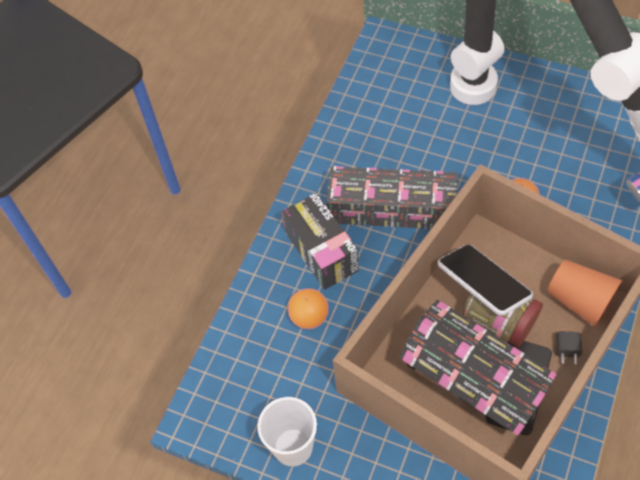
The real-world distance between the cup at (288,430) and the charger at (568,345) is approximately 0.43 m.
In camera coordinates, the cup at (288,430) has a depth of 1.30 m.
The estimated depth of the charger at (568,345) from the camera is 1.32 m.
The range from the camera to the phone at (485,279) is 1.31 m.
